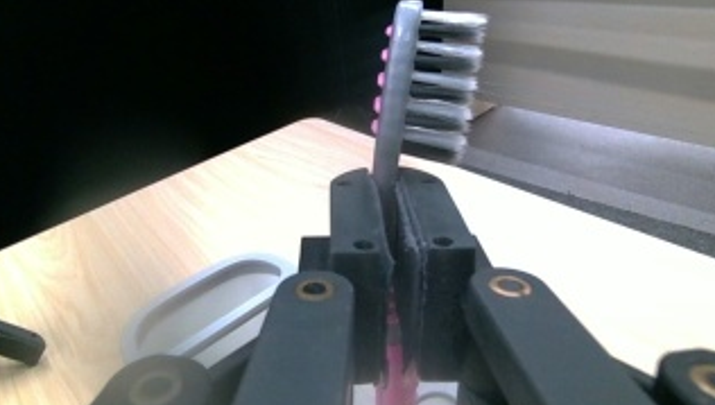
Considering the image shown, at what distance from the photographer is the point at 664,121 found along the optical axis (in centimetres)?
130.7

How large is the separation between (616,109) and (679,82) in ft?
0.567

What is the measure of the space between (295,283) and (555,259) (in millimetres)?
341

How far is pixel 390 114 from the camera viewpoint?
0.098 metres

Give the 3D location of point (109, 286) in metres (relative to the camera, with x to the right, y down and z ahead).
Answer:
(-0.212, 0.071, 0.415)

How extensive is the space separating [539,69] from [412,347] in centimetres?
158.2

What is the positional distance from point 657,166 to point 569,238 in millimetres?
1535

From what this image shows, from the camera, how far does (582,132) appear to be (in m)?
1.939

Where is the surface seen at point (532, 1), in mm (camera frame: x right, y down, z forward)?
(510, -589, 1423)

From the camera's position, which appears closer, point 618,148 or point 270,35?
point 270,35

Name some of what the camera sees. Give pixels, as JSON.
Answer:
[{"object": "pink handle", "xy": [397, 385]}]

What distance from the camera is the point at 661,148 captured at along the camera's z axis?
1.751 metres

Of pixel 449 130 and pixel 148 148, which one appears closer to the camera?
pixel 449 130

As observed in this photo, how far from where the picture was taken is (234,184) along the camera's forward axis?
54.1 centimetres

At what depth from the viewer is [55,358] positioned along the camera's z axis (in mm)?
351

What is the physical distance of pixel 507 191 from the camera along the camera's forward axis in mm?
459

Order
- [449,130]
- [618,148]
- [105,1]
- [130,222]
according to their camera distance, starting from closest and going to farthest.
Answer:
[449,130] < [130,222] < [105,1] < [618,148]

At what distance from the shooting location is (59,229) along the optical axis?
0.508 m
